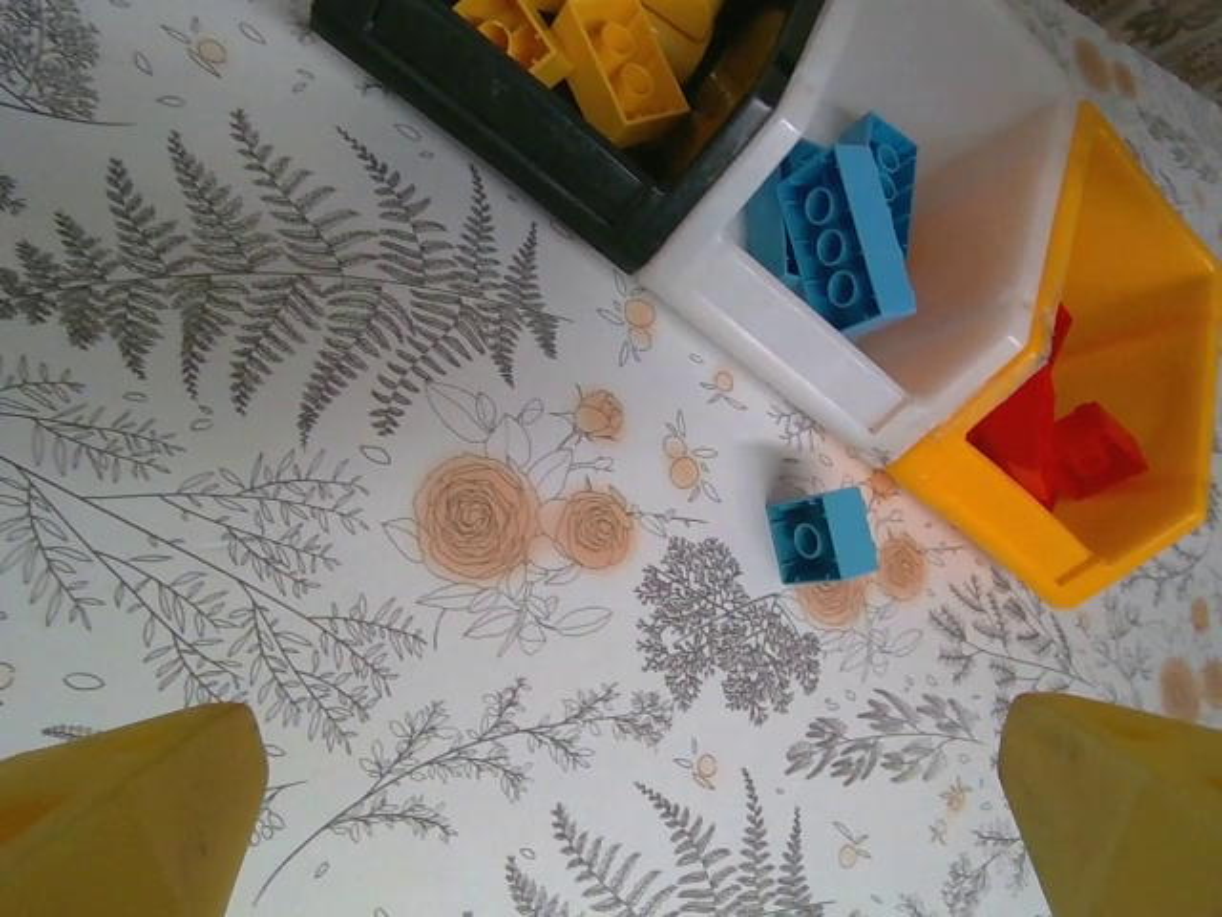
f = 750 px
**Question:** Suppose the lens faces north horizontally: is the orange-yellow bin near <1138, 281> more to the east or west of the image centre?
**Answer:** East.

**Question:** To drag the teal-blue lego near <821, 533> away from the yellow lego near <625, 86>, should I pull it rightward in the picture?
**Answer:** Yes.

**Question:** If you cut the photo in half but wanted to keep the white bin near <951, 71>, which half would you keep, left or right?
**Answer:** Right.

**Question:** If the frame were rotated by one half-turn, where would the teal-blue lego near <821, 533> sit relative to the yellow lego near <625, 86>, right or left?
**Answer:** Left.

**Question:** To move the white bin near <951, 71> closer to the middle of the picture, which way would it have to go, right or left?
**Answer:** Left.

